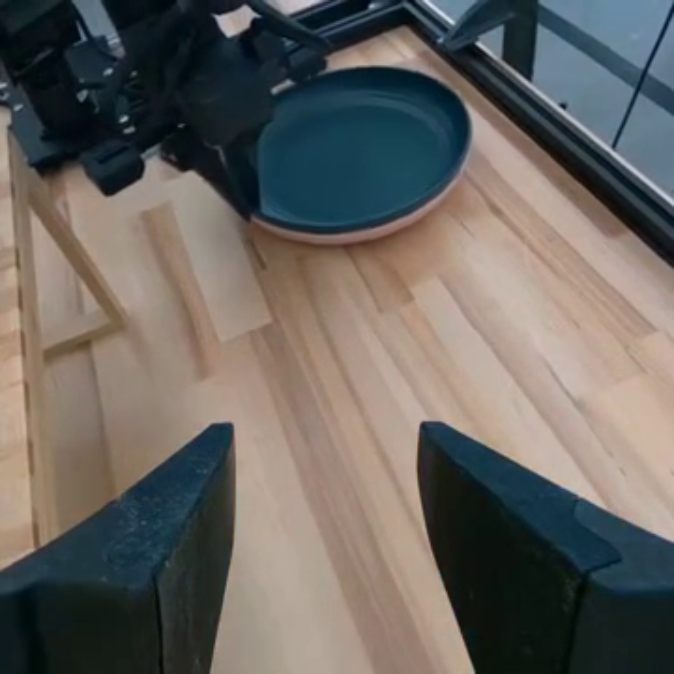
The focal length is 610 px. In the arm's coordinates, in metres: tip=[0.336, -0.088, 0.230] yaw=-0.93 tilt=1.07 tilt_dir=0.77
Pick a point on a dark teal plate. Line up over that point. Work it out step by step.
Dark teal plate: pixel (360, 146)
Spot straight below the gripper: below the picture
Error right in the picture ≈ 0.013 m
Error up in the picture ≈ 0.393 m
Picture right, in the arm's axes = (cos(yaw), sin(yaw)) = (cos(-0.93), sin(-0.93)) = (0.598, -0.802)
Picture up, in the arm's axes = (-sin(yaw), cos(yaw)) = (0.802, 0.598)
Move = error right × picture right + error up × picture up = 0.013 × (0.598, -0.802) + 0.393 × (0.802, 0.598) = (0.323, 0.225) m
Goal = tip + move = (0.336, -0.088) + (0.323, 0.225) = (0.659, 0.137) m
Distance to move = √(0.323² + 0.225²) = 0.394 m
Lined up to begin with (within 0.02 m)? 0.394 ≥ 0.02, so no
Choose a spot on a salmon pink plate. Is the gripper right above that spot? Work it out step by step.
Salmon pink plate: pixel (328, 233)
Spot straight below the gripper: below the picture
Error right in the picture ≈ -0.019 m
Error up in the picture ≈ 0.286 m
Picture right, in the arm's axes = (cos(yaw), sin(yaw)) = (cos(-0.93), sin(-0.93)) = (0.598, -0.802)
Picture up, in the arm's axes = (-sin(yaw), cos(yaw)) = (0.802, 0.598)
Move = error right × picture right + error up × picture up = -0.019 × (0.598, -0.802) + 0.286 × (0.802, 0.598) = (0.218, 0.186) m
Goal = tip + move = (0.336, -0.088) + (0.218, 0.186) = (0.554, 0.098) m
Distance to move = √(0.218² + 0.186²) = 0.287 m
Lined up (within 0.02 m)? 0.287 ≥ 0.02, so no
